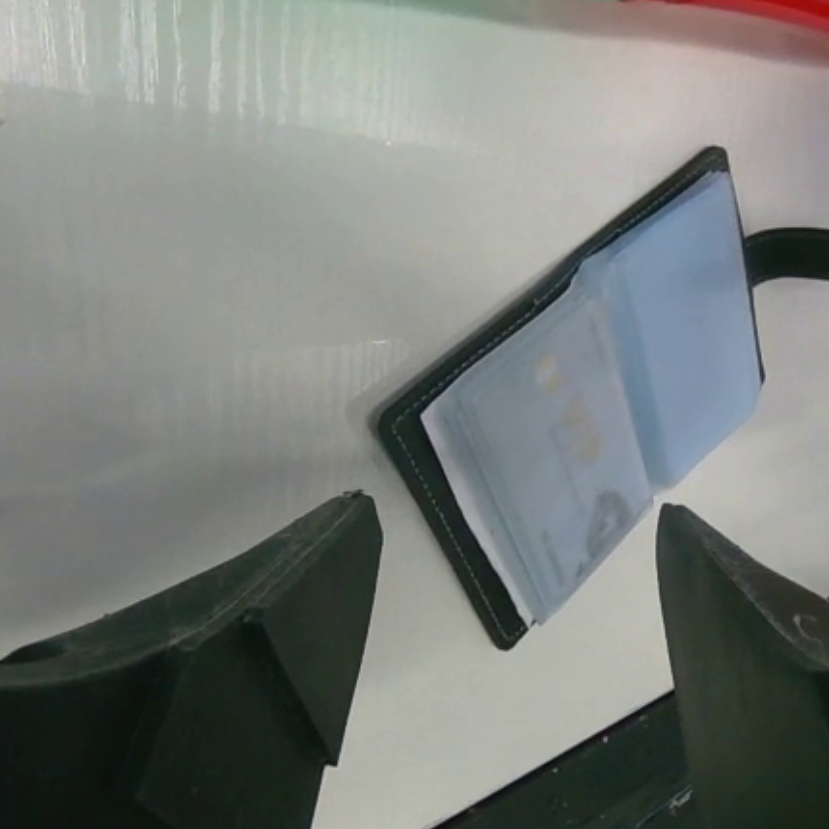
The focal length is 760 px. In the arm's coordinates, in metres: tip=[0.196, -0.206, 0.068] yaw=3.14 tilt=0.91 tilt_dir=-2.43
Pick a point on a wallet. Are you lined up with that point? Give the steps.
Wallet: at (536, 442)
Where the gripper would land if lowered straight down: (343, 437)
Offset right in the image ≈ 0.060 m
Offset up in the image ≈ -0.015 m
Image right, in the arm's axes = (cos(yaw), sin(yaw)) = (cos(3.14), sin(3.14)) = (-1.000, 0.002)
Image up, in the arm's axes = (-sin(yaw), cos(yaw)) = (-0.002, -1.000)
Move = offset right × image right + offset up × image up = 0.060 × (-1.000, 0.002) + (-0.015) × (-0.002, -1.000) = (-0.060, 0.015) m
Target = tip + move = (0.196, -0.206) + (-0.060, 0.015) = (0.136, -0.191) m
Length of the move = √((-0.060)² + 0.015²) = 0.062 m
Lined up (within 0.02 m)? 0.062 ≥ 0.02, so no
